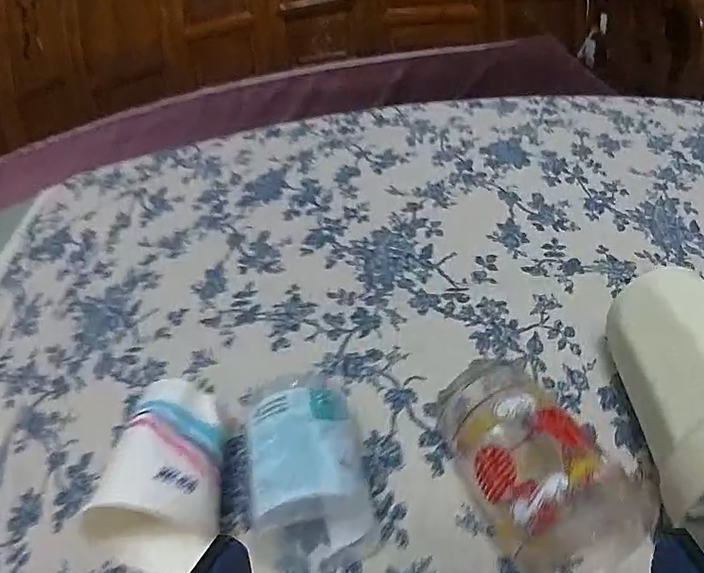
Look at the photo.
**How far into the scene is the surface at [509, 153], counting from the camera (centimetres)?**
about 51.4 centimetres

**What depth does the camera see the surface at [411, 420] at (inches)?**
about 11.7 inches

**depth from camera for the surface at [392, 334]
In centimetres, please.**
about 35.0 centimetres

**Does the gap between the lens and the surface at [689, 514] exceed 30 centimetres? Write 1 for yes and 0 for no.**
0

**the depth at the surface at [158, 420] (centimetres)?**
about 25.5 centimetres

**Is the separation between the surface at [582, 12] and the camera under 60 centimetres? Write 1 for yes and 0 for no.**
0

